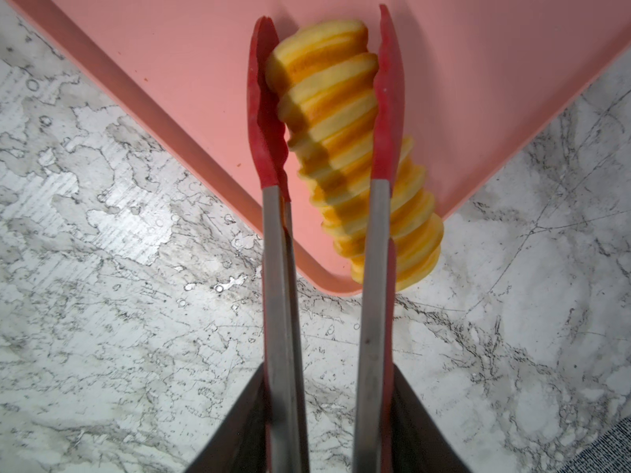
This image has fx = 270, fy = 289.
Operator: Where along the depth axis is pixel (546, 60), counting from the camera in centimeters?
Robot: 16.4 centimeters
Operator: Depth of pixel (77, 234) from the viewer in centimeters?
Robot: 16.7 centimeters
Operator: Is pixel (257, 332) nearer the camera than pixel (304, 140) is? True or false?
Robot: false
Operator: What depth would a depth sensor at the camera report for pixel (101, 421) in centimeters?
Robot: 21.7 centimeters
